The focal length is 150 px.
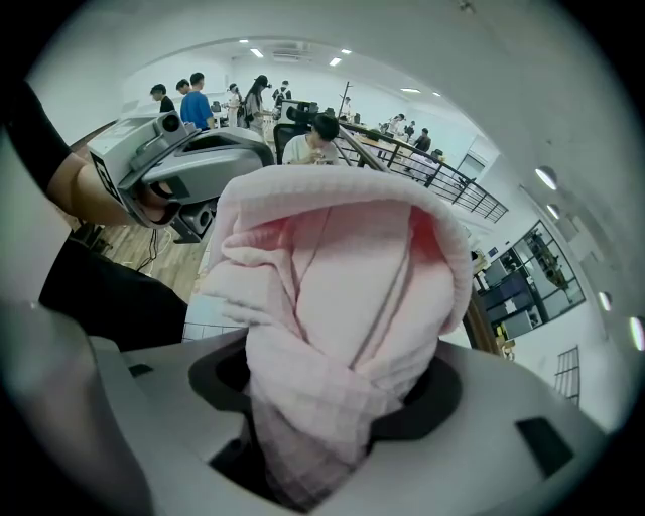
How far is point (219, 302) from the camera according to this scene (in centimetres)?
44.8

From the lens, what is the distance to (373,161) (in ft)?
2.94

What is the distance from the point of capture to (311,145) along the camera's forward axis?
3.359ft

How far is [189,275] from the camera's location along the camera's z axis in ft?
3.89

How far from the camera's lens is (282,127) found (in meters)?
1.03
